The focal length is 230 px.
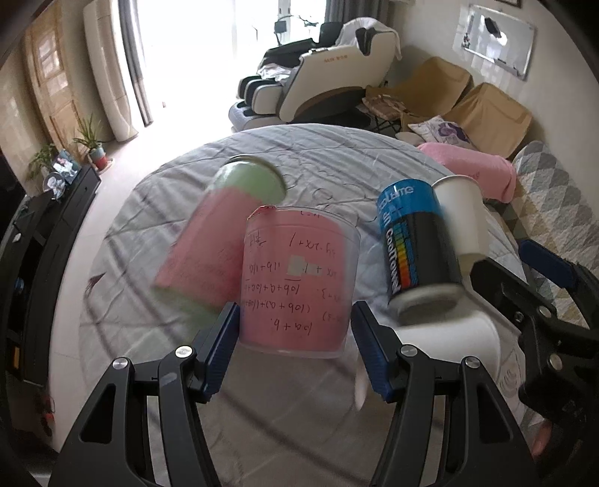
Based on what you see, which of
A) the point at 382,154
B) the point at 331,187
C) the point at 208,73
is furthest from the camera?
the point at 208,73

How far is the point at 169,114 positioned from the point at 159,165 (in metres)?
1.13

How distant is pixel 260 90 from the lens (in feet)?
4.22

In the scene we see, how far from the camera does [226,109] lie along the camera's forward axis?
195.8cm

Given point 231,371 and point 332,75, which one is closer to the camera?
point 231,371

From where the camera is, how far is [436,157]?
2.095 feet

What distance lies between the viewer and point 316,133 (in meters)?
0.33

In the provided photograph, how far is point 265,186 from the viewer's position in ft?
0.58

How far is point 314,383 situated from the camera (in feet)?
0.47

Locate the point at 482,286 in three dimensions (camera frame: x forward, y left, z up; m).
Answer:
(0.084, -0.092, -0.019)

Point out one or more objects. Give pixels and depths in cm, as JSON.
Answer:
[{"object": "round table", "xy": [231, 405], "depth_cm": 13.1}, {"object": "pink handwritten paper liner", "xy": [299, 277], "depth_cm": 10.2}, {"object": "pink-and-green can", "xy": [224, 239], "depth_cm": 14.2}]

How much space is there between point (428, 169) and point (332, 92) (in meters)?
1.44

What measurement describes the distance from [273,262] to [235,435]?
13.0 centimetres

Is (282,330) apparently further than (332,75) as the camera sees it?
No

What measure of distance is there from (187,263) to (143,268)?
4.04 inches

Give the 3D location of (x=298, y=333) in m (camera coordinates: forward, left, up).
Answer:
(0.098, -0.002, -0.039)

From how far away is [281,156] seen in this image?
0.954 ft

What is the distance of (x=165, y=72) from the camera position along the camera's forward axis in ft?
6.18
